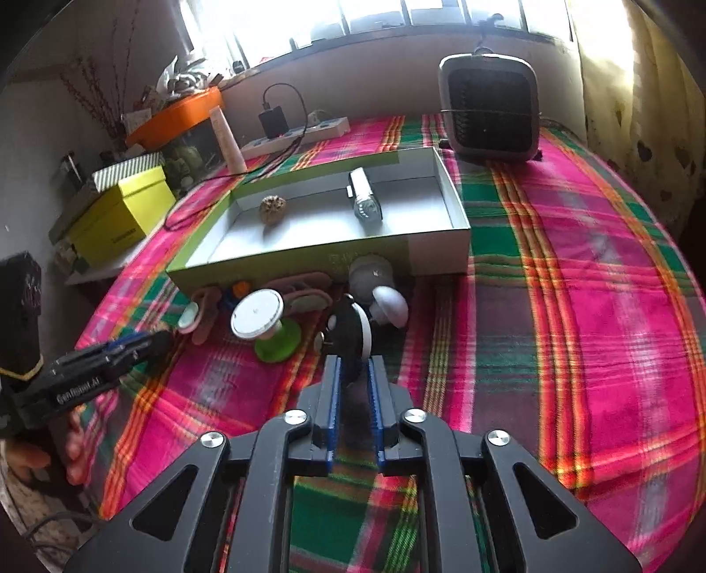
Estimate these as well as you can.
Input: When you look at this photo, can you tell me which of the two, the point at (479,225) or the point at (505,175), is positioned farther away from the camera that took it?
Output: The point at (505,175) is further.
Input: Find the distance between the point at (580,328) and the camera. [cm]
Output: 11.7 cm, roughly.
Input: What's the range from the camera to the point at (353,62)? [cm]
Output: 44.8 cm.
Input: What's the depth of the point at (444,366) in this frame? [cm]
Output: I'd estimate 13.2 cm.
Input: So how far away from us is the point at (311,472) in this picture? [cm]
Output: Depth: 6.5 cm.
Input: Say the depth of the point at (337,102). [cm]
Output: The point at (337,102) sits about 52.9 cm away.
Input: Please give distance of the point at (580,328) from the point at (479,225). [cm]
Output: 11.4 cm
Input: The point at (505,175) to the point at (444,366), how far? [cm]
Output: Around 22.9 cm.
